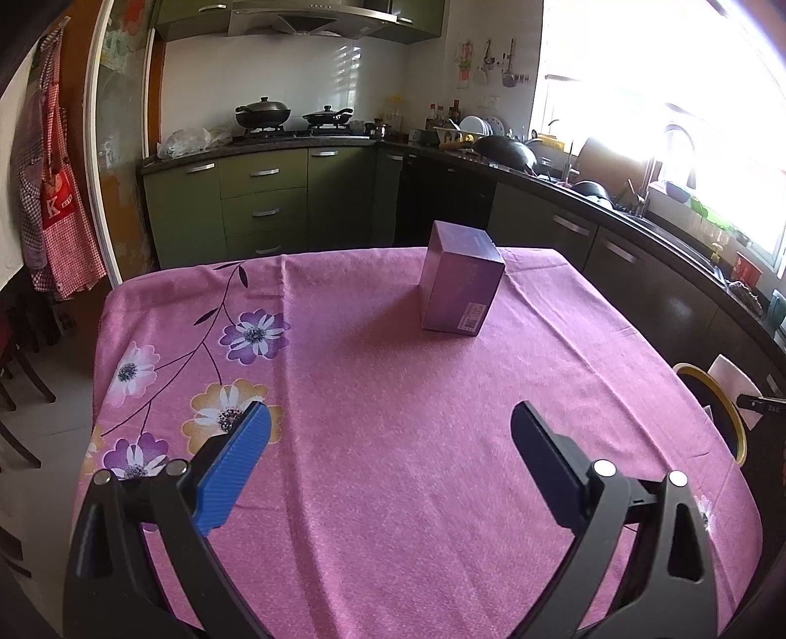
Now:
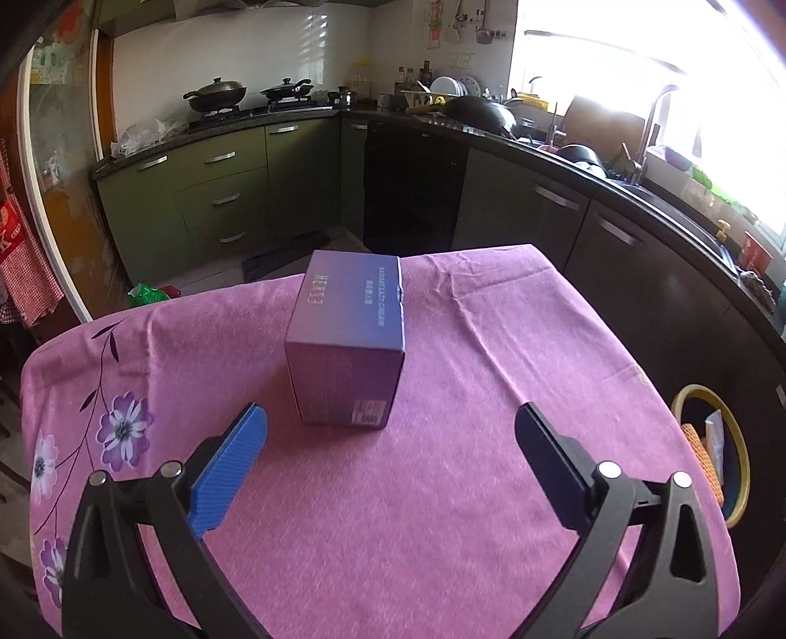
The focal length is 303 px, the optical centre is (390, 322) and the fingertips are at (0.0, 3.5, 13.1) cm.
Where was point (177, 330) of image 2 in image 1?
[311, 268]
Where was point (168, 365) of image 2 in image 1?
[301, 293]
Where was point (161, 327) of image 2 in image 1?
[295, 265]
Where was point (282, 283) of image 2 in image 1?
[391, 250]
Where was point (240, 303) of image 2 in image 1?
[363, 257]
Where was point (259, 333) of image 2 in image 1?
[378, 277]
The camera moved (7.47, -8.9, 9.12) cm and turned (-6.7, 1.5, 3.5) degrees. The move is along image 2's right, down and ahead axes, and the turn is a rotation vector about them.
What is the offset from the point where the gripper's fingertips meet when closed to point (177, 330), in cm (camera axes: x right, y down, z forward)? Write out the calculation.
In image 1: (311, 268)
Lens distortion: too large to triangulate
Depth ≈ 19.7 cm
Right of the camera ≈ -16.9 cm
Down from the camera ≈ 0.6 cm
From the fingertips = (right, down, depth) - fingertips = (-16.9, 0.6, 19.7) - (0.0, 3.5, 13.1) = (-16.9, -2.9, 6.6) cm
If I closed now, would that point be between the fingertips? no
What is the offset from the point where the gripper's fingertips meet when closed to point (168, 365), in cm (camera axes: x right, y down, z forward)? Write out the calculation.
In image 1: (301, 293)
Lens distortion: too large to triangulate
Depth ≈ 18.7 cm
Right of the camera ≈ -17.2 cm
Down from the camera ≈ 3.4 cm
From the fingertips = (right, down, depth) - fingertips = (-17.2, 3.4, 18.7) - (0.0, 3.5, 13.1) = (-17.2, -0.1, 5.6) cm
If I closed now, would that point be between the fingertips? no
